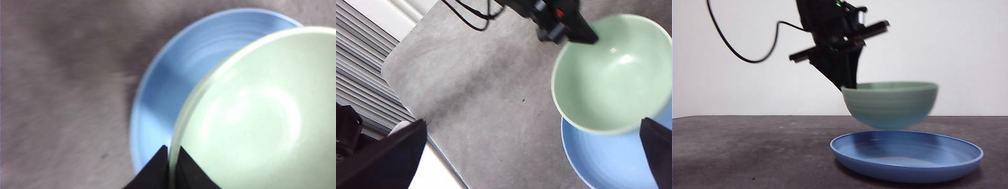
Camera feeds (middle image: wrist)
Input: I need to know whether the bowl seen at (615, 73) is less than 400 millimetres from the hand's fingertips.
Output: Yep.
